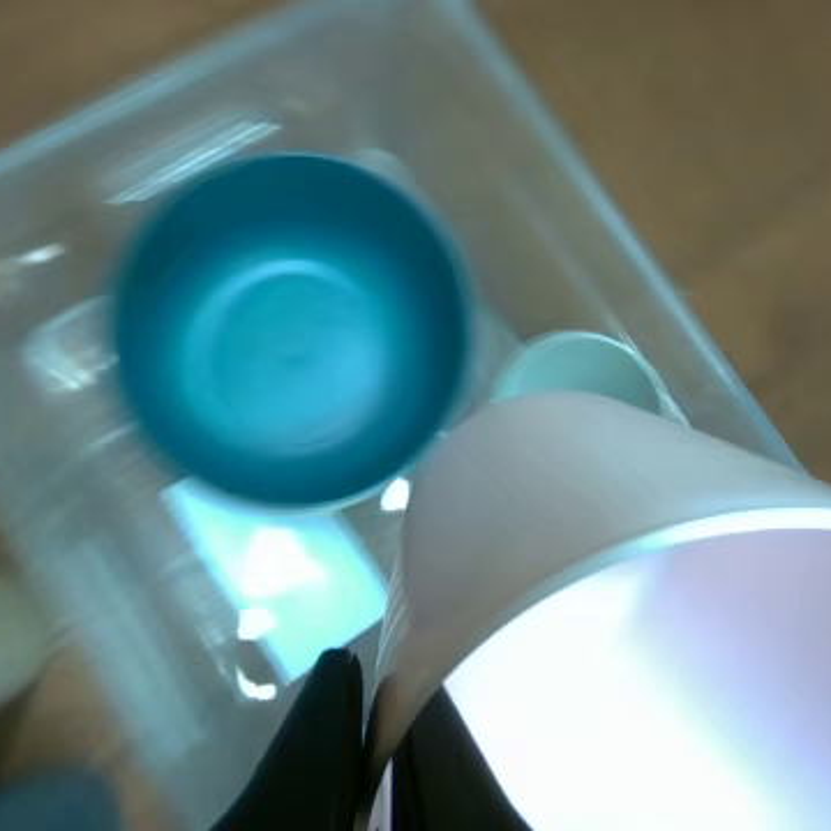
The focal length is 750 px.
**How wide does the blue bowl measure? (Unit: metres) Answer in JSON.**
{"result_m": 0.164}

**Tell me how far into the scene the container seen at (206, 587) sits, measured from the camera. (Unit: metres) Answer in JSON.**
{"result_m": 0.403}

